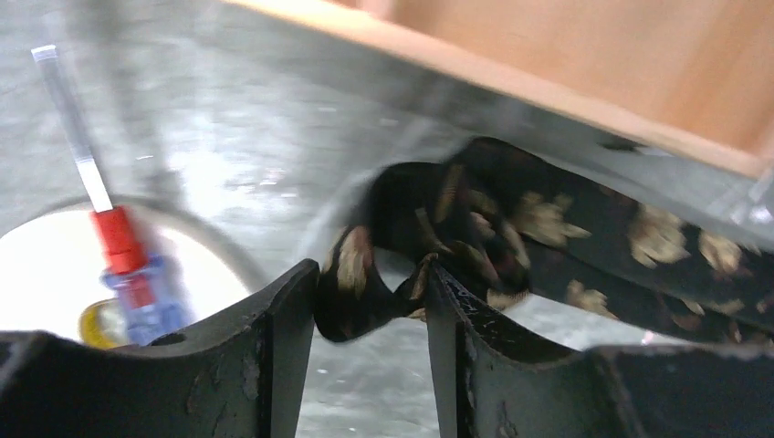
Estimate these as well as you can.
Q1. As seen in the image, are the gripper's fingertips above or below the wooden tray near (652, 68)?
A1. below

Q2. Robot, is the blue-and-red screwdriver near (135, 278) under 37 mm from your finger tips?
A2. no

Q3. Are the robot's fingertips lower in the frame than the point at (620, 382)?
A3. no

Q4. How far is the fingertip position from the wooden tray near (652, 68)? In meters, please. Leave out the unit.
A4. 0.123

